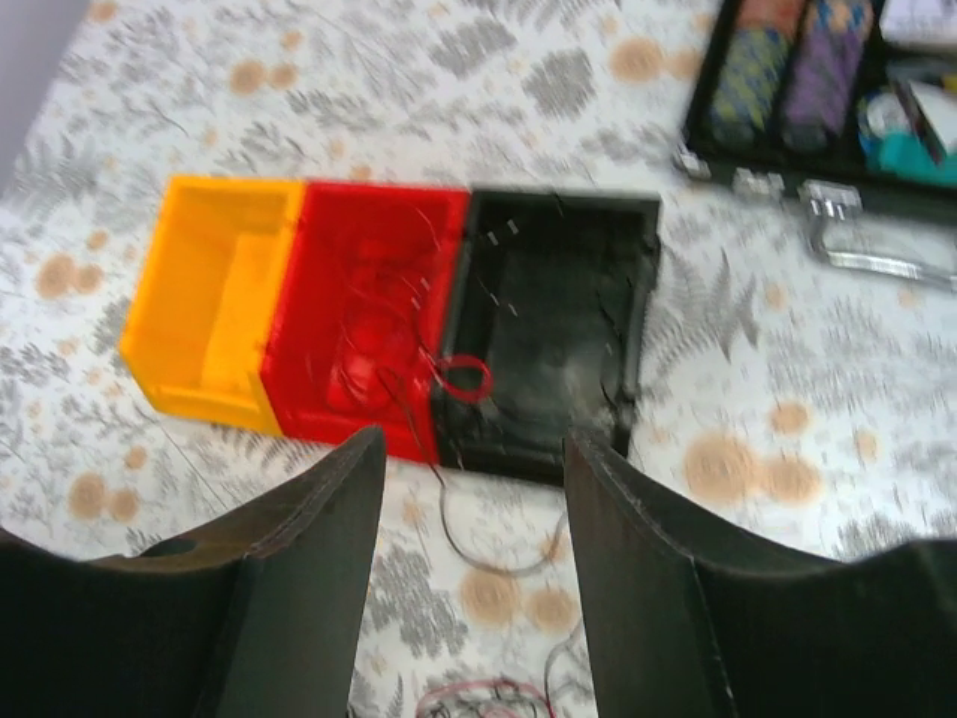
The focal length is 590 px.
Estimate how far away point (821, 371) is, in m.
0.373
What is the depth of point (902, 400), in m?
0.358
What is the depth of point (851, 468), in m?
0.357
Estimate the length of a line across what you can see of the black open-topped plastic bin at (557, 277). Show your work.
True size: about 17.5 cm
Opposite edges: (522, 478), (566, 197)
Size in pixels = sqrt((566 - 522)^2 + (478 - 197)^2) = 284 px
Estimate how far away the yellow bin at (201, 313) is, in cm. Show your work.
True size: about 17.9 cm
Opposite edges: (196, 418), (220, 179)
Size in pixels = sqrt((220 - 196)^2 + (418 - 179)^2) = 240 px
Depth = focal length * true size / size in pixels = 590 * 17.9 / 240 = 44.0 cm
